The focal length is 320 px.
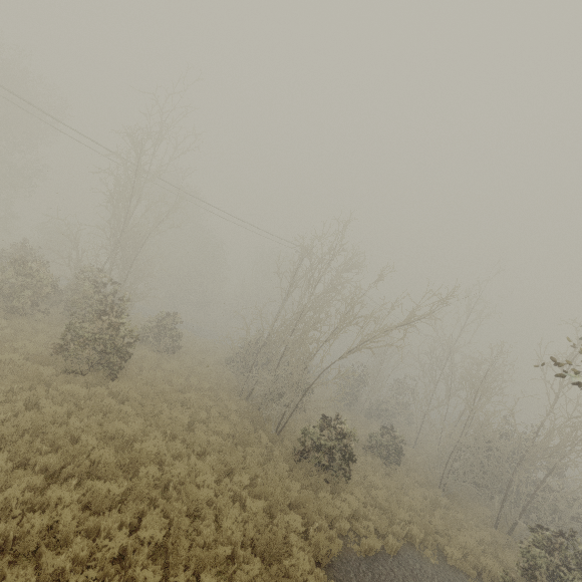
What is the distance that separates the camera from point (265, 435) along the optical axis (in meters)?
13.6

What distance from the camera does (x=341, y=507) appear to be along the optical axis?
1078 cm

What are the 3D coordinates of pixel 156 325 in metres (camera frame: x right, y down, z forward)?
(-8.83, 2.28, 20.65)

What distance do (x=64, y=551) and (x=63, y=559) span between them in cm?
11

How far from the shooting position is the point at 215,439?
11.7 metres

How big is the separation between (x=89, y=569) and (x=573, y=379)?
8616mm

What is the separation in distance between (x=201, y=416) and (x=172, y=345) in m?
8.97

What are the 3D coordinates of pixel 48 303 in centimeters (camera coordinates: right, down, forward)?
(-1500, 80, 1938)

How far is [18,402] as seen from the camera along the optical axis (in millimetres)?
8911

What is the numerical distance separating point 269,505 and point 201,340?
74.8 feet

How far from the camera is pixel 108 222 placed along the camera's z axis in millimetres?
21467

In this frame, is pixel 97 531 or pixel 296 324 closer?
pixel 97 531

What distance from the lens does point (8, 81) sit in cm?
2829

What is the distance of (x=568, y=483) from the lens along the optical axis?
27967mm

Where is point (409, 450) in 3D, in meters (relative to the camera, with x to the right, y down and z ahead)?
(8.64, 11.65, 23.69)

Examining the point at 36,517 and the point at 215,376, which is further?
the point at 215,376

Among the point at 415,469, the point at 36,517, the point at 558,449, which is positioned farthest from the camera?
the point at 415,469

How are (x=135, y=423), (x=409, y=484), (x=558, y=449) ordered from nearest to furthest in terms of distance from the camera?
(x=135, y=423), (x=558, y=449), (x=409, y=484)

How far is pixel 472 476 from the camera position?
17.8m

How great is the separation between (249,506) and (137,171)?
1857 cm

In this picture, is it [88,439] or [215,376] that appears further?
[215,376]

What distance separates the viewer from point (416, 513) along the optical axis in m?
13.9
